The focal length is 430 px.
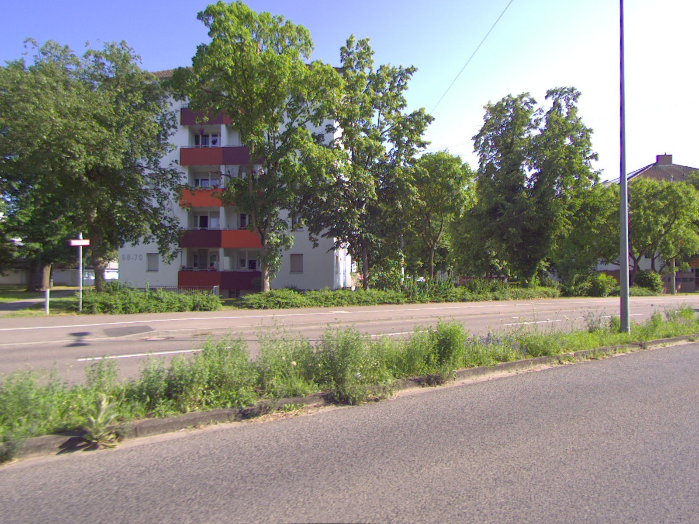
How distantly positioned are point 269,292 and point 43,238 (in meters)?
38.9

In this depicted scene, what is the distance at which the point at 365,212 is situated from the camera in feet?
70.4

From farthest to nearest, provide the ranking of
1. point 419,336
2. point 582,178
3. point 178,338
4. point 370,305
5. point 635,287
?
point 635,287 > point 582,178 > point 370,305 > point 178,338 > point 419,336

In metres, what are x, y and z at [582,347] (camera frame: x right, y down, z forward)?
(4.21, 1.49, 7.96)

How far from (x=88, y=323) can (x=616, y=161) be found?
1437 cm

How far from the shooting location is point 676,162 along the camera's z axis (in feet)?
213

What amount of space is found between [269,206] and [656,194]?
101ft

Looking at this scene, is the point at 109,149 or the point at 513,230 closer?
the point at 109,149

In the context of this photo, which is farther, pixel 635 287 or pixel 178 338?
pixel 635 287

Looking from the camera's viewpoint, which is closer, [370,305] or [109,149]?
[109,149]

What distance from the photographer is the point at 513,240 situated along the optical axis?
30.5 m

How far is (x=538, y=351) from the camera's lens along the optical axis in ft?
24.5

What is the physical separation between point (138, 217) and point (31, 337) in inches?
326

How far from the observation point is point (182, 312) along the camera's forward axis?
14683 millimetres

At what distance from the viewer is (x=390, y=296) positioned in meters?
22.4

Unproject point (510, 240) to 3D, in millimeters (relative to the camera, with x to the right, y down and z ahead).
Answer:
(11059, -1440, 30225)

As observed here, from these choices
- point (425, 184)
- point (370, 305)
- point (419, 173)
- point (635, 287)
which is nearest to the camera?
point (370, 305)

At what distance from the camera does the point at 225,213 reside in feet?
95.1

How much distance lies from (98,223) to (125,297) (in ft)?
11.7

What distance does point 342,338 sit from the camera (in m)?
5.23

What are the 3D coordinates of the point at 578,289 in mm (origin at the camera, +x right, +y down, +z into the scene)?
(16988, 1950, 32676)

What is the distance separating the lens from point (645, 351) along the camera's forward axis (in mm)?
8484

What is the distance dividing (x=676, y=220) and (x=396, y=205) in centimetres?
2817
